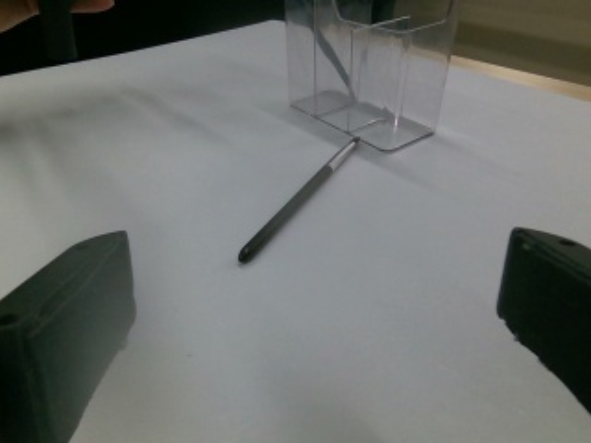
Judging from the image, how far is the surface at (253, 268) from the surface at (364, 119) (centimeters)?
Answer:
Roughly 15 cm in a straight line.
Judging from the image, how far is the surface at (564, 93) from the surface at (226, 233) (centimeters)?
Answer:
Roughly 40 cm in a straight line.
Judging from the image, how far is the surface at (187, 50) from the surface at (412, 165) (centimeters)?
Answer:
Roughly 40 cm in a straight line.
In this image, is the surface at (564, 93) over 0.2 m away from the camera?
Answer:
yes
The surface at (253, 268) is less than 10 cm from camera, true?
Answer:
no
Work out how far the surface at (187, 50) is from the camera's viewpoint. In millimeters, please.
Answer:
Maybe 543 mm.
